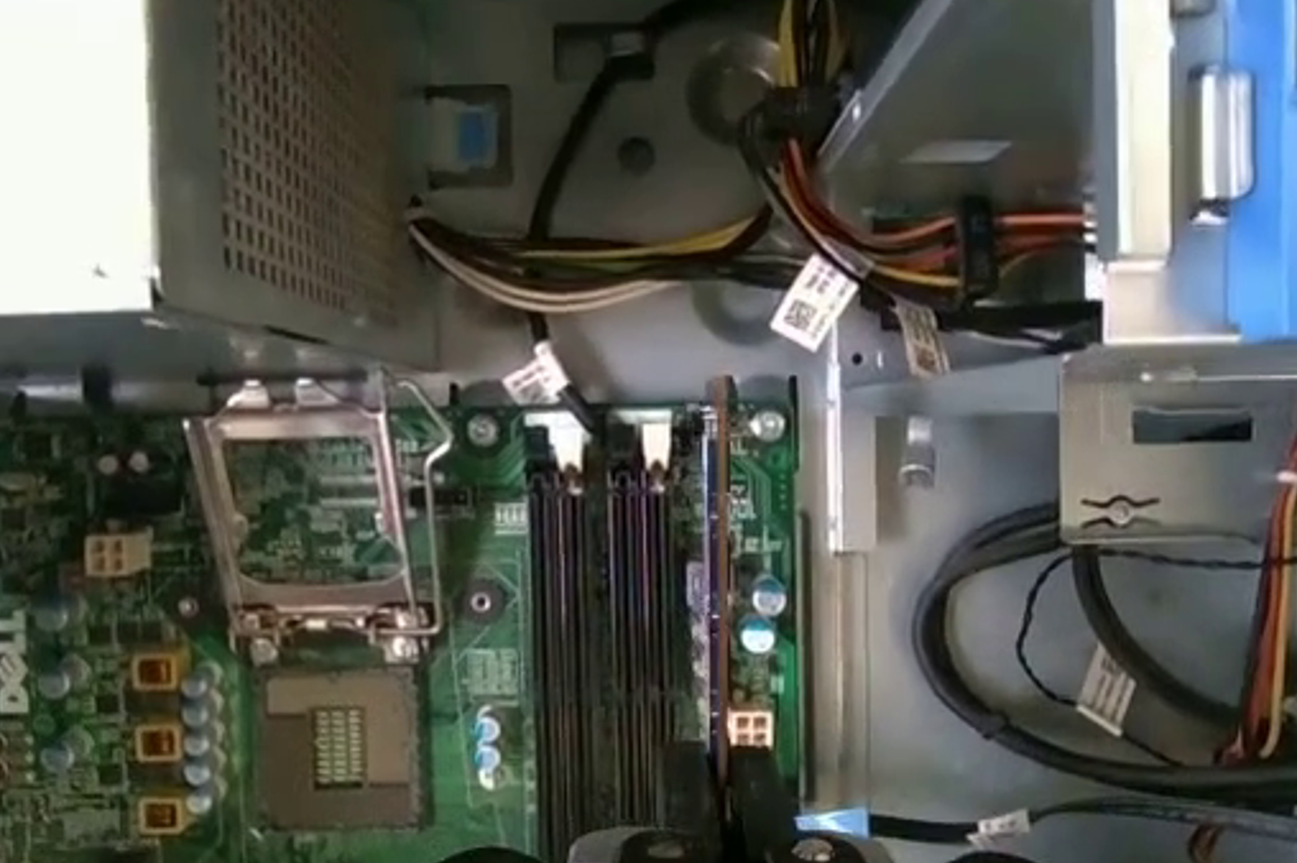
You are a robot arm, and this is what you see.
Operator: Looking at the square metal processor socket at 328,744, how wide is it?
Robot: Approximately 4.1 cm.
